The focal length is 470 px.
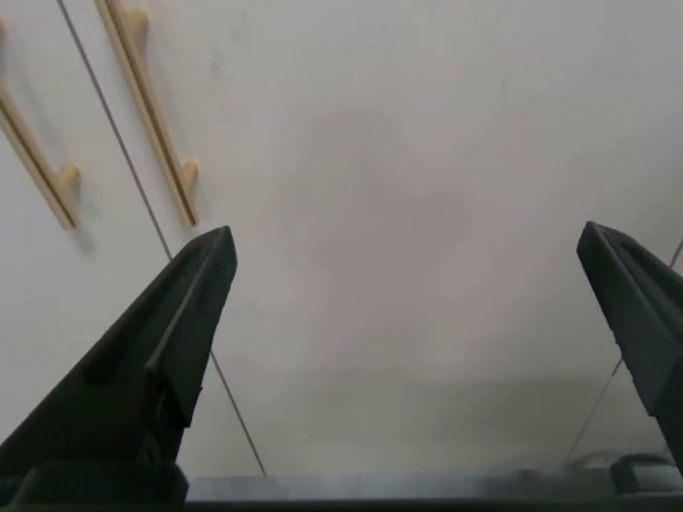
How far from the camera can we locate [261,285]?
0.346m

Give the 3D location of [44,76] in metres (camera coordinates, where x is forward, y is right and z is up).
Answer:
(0.242, -0.147, 0.089)

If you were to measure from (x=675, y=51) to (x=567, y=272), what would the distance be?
0.525ft

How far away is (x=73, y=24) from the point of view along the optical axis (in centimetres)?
22.5

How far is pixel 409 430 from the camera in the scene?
51.5cm

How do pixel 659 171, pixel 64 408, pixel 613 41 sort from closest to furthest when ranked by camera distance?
1. pixel 64 408
2. pixel 613 41
3. pixel 659 171

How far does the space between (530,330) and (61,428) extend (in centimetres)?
37.2

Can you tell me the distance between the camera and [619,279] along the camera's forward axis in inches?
4.09

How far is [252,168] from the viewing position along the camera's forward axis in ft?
0.905

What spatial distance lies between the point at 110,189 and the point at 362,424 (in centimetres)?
35.1

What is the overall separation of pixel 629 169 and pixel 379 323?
20.9cm

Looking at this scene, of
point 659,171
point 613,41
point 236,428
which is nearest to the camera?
point 613,41

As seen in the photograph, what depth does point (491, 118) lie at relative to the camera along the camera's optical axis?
0.250 metres

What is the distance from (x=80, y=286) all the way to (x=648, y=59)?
0.389 m

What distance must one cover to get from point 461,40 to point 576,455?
1.878 feet

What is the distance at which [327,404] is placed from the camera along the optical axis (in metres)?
0.475

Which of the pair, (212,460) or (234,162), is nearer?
(234,162)

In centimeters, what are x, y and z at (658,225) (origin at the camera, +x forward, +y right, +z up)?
(29.9, 21.5, 2.1)

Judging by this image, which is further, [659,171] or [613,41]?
[659,171]

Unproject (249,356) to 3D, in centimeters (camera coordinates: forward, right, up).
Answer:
(41.1, -7.9, -8.8)

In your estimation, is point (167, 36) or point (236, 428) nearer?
point (167, 36)

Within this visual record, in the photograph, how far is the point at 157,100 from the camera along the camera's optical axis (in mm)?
248

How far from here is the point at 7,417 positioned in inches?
19.58
